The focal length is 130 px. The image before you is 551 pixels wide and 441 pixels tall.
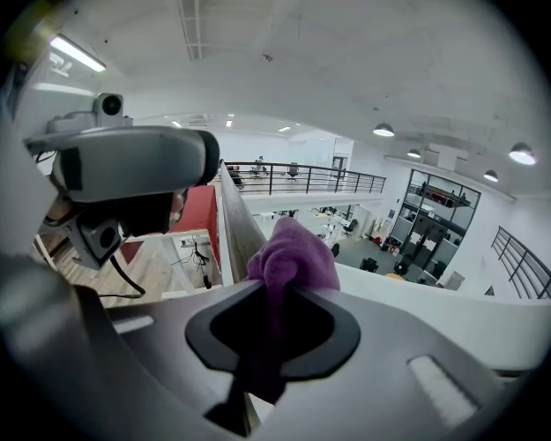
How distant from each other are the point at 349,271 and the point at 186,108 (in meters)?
4.24

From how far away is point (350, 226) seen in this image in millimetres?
7354

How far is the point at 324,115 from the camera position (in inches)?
113.85

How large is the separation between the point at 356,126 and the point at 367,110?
63.5 centimetres

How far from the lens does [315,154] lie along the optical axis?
5884 millimetres

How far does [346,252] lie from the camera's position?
5680 millimetres

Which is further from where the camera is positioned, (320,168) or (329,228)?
(329,228)

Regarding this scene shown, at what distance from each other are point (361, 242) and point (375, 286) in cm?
631.2

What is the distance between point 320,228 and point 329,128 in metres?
3.64

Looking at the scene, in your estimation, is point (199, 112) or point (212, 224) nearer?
point (212, 224)

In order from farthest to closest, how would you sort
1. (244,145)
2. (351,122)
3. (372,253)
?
(244,145), (372,253), (351,122)

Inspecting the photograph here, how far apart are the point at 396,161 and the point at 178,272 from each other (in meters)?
8.32

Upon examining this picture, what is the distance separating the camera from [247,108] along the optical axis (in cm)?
235.7

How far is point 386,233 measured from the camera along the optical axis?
5.71 meters

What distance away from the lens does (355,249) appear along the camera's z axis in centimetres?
595.8

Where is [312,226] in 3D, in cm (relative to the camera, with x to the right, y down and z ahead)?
(142.8, 22.5, 499.4)

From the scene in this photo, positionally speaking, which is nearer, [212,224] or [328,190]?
[212,224]

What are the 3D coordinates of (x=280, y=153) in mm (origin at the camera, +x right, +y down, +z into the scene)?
(321, -4219, 7694)

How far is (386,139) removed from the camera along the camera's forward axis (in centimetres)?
391.7

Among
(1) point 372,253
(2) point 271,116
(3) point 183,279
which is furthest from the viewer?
(1) point 372,253

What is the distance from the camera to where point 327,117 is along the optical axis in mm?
2963

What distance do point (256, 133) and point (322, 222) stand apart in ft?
20.18

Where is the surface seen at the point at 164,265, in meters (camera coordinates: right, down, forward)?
(-1.291, 0.529, 1.252)
